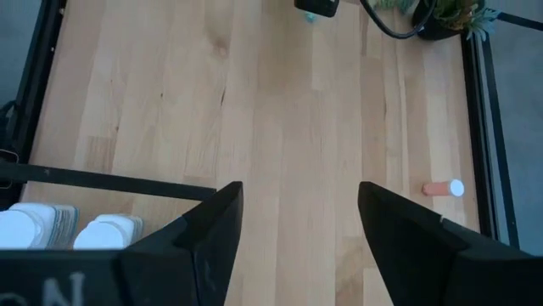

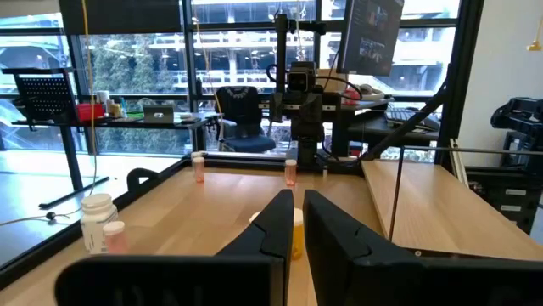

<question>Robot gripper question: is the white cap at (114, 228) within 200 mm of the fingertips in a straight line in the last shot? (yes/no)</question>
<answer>no</answer>
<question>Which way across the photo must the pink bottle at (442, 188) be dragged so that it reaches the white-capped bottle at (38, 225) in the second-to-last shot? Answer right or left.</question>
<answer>left</answer>
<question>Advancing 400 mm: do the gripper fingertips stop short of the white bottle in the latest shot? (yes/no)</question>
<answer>no</answer>
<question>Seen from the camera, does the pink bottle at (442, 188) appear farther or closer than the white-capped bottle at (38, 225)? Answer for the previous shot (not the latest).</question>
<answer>farther</answer>
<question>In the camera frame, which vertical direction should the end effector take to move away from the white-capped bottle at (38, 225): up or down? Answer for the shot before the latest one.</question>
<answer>up</answer>
